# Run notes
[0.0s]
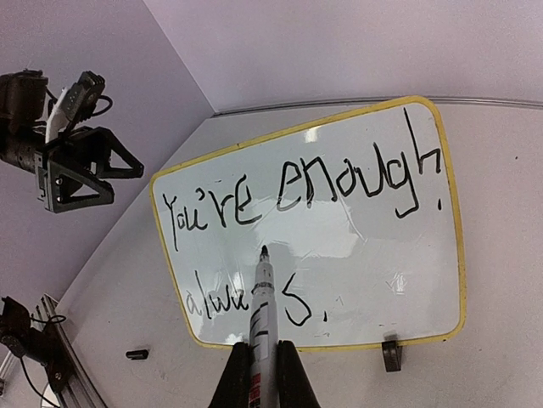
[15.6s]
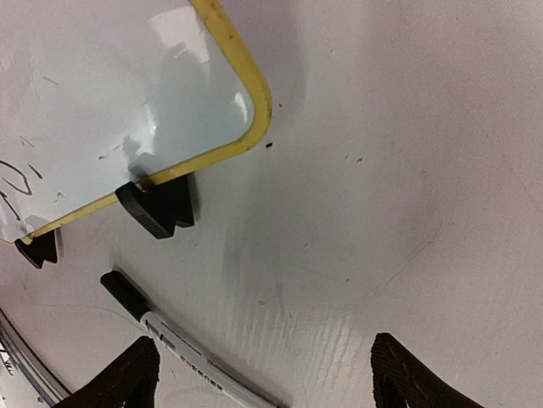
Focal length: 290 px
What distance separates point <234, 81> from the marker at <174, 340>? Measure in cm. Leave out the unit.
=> 14.6
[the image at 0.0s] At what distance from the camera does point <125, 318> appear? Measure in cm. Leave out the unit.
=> 44.4
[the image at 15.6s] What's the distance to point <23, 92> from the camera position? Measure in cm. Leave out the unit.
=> 8.0
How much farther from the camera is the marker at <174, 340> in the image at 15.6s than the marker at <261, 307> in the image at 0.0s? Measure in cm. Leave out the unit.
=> 5.4
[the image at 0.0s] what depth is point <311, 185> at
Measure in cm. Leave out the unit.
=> 23.8
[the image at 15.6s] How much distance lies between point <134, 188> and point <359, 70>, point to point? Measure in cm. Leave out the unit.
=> 10.5
